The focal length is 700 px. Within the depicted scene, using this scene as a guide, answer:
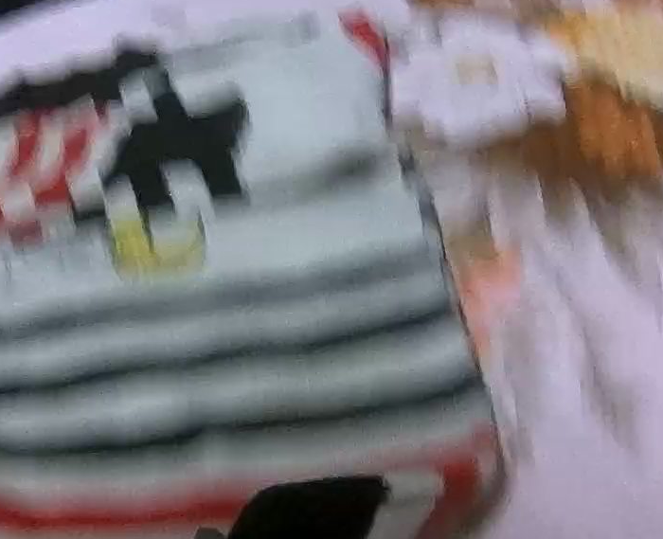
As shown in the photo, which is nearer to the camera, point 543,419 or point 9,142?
point 543,419

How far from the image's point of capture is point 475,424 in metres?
0.239

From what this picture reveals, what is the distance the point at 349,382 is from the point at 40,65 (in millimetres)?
452

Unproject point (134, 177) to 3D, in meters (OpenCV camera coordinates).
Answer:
(-0.107, -0.052, 0.376)

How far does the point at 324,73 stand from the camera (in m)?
0.429

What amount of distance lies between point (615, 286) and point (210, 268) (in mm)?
180

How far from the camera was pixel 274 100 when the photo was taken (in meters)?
0.410

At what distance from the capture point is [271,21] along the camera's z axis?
0.538m

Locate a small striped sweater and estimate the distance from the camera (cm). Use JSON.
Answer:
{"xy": [93, 360], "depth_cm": 28.7}

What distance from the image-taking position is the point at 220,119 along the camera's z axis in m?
0.404

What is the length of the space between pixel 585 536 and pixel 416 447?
0.066 m

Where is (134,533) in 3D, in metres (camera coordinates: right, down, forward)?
(-0.066, 0.089, 0.220)

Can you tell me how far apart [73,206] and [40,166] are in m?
0.054

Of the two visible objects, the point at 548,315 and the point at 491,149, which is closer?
the point at 548,315

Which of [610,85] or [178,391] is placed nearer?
[178,391]

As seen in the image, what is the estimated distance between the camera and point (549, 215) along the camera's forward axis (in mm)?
323

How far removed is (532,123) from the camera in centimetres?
38.3

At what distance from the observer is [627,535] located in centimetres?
20.4
